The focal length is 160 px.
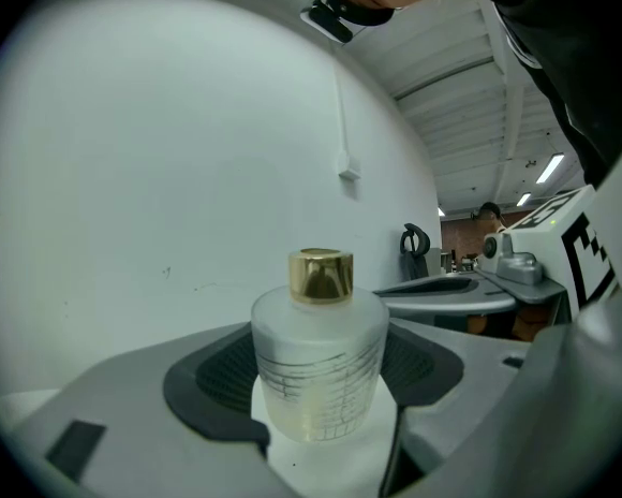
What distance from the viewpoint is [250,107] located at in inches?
13.63

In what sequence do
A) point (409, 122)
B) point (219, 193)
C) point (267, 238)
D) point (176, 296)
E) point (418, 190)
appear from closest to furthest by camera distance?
1. point (176, 296)
2. point (219, 193)
3. point (267, 238)
4. point (418, 190)
5. point (409, 122)

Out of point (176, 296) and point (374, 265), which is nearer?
point (176, 296)

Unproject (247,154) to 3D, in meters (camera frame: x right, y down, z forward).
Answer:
(-0.159, -0.232, 0.350)

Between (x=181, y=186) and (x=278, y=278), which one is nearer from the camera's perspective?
(x=181, y=186)

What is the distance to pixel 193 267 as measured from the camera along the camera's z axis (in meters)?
0.285

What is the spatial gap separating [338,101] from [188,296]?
89.3cm

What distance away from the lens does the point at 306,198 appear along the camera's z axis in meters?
0.452

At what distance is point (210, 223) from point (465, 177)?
4439 mm

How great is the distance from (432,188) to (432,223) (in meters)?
0.530

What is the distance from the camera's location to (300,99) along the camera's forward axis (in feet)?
1.464

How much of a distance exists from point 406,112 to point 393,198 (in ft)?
4.690

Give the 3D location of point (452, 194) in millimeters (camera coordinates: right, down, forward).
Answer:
(3991, -1531, 3515)

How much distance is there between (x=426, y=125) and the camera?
5.095 feet

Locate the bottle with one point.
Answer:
(321, 364)

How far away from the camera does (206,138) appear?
0.290 meters

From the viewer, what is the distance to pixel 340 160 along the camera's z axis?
0.533 m

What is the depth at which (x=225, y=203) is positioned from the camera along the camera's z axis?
1.065 feet
